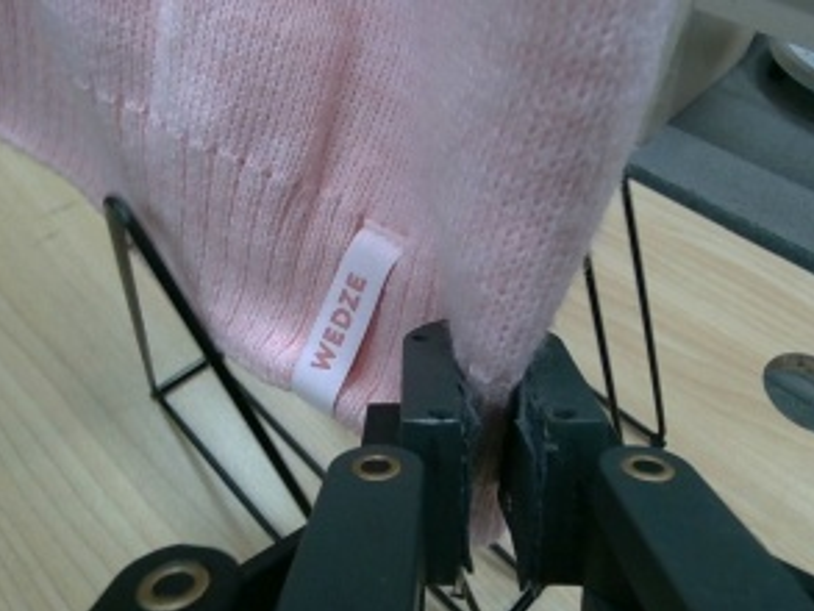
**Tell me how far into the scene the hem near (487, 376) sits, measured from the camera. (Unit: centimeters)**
9cm, roughly.

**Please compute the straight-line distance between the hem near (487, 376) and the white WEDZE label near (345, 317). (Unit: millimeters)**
Around 53mm, point to point.

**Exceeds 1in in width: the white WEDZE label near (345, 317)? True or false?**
false

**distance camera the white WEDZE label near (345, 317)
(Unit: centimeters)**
I'd estimate 14cm.

